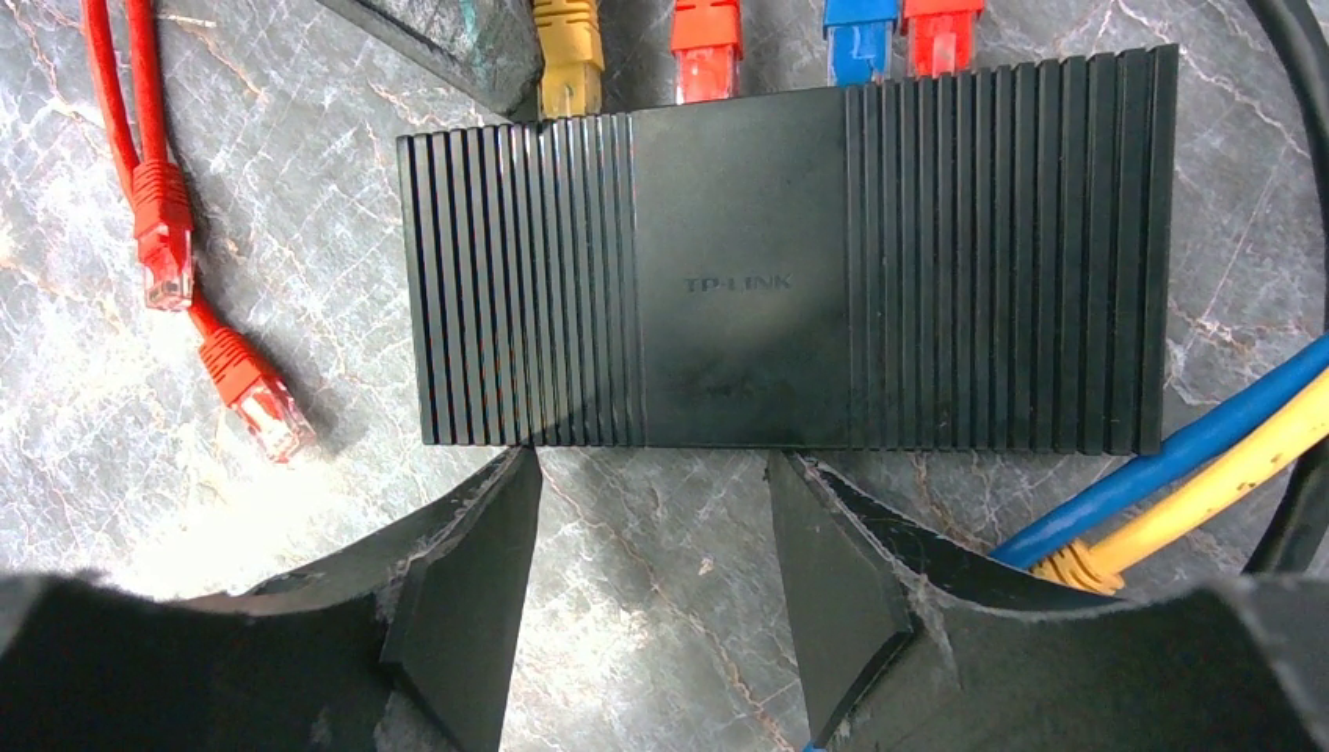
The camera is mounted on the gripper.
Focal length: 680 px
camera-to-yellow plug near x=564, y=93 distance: 5.4 in
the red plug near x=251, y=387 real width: 0.6 in
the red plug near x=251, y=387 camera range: 7.1 in
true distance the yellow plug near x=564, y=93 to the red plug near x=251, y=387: 4.6 in
